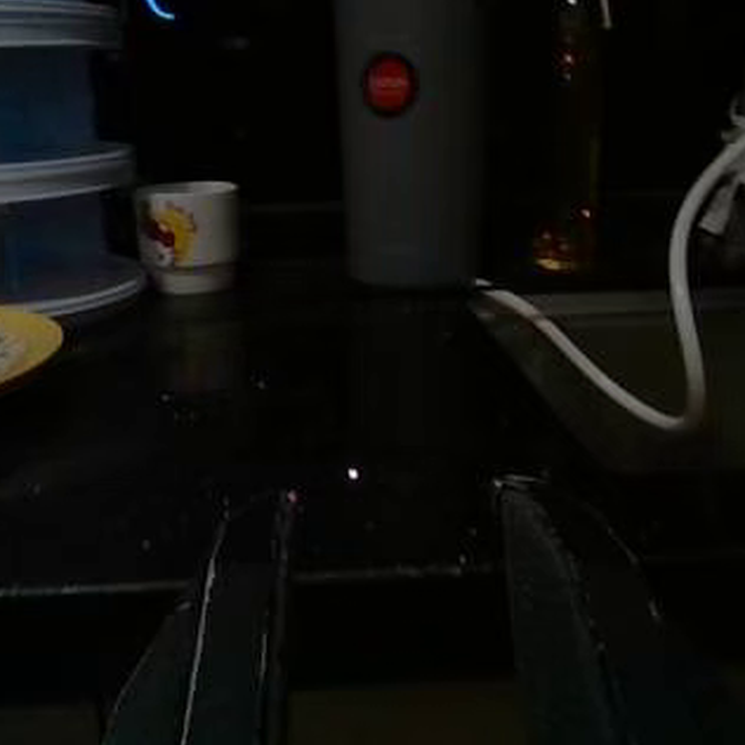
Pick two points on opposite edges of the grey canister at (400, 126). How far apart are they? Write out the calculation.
Actual size: about 10.8 cm
Endpoints: (340, 127), (482, 125)
Size in pixels = sqrt((482 - 340)^2 + (127 - 125)^2) = 142 px
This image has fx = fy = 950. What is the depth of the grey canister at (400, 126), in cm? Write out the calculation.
Depth = focal length * actual size / size in pixels = 950 * 10.8 / 142 = 72.3 cm
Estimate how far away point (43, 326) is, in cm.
57.9
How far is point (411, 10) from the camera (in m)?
0.681
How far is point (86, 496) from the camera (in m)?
0.407
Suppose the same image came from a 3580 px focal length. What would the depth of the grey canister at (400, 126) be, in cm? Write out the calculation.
Depth = focal length * actual size / size in pixels = 3580 * 10.8 / 142 = 272.3 cm
